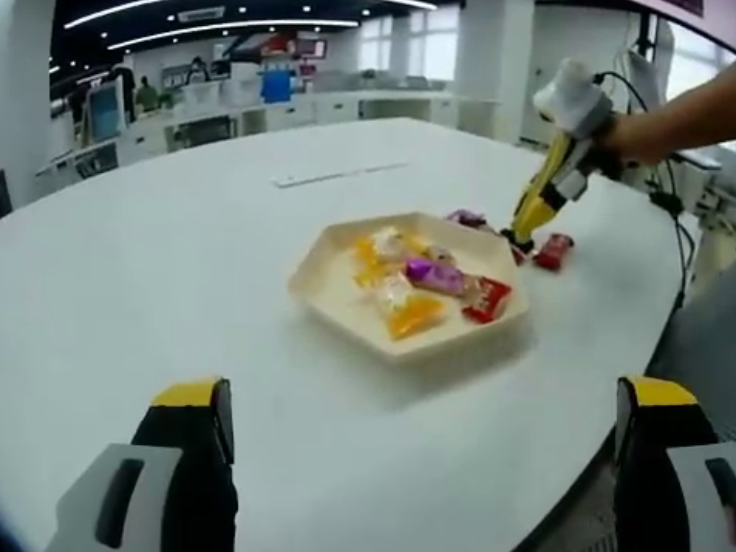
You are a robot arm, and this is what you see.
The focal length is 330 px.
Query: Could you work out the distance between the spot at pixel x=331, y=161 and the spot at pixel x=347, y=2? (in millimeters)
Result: 6475 mm
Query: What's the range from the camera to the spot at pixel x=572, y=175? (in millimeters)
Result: 281 mm
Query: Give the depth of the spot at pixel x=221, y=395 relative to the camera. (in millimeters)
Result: 104 mm
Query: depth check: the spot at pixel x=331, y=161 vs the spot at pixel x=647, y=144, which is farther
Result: the spot at pixel x=331, y=161
